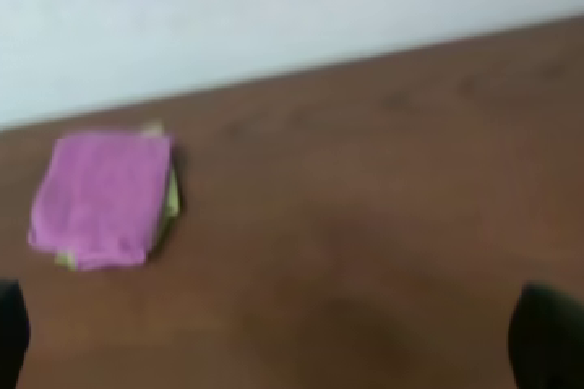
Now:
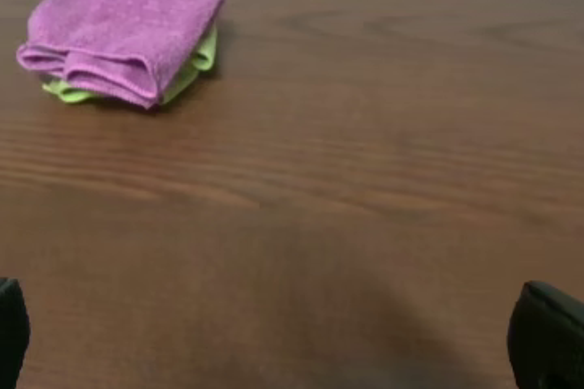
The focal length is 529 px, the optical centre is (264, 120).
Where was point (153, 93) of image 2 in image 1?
[142, 256]
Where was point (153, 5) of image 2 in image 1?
[121, 175]
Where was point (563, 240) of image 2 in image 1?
[450, 296]
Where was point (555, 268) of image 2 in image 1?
[446, 321]
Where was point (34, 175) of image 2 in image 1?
[75, 342]
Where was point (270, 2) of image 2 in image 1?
[209, 112]
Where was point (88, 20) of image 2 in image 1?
[77, 203]
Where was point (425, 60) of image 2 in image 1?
[340, 147]
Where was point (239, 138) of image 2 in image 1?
[214, 265]
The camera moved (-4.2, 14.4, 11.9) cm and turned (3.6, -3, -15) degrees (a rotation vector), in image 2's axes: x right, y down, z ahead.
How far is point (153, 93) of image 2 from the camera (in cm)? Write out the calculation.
Same point in image 1: (142, 256)
Lens distortion: small
With the camera's turn undone = (142, 256) rotated by (-3.6, 3, 15) degrees = (133, 257)
Shift in y = 257 - 93 = 164 px
Pixels from centre = 257 - 120 = 137 px
Depth = (focal length * move down - pixels from centre * move ahead) / shift = (529 * 14.4 - 137 * 11.9) / 164 = (7617.6 - 1630.3) / 164 = 5987.3 / 164 = 36.5 cm
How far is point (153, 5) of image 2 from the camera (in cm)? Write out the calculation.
Same point in image 1: (121, 175)
Lens distortion: small
With the camera's turn undone = (121, 175) rotated by (-3.6, 3, 15) degrees = (136, 172)
Shift in y = 172 - 5 = 167 px
Pixels from centre = 172 - 120 = 52 px
Depth = (focal length * move down - pixels from centre * move ahead) / shift = (529 * 14.4 - 52 * 11.9) / 167 = (7617.6 - 618.8) / 167 = 6998.8 / 167 = 41.9 cm
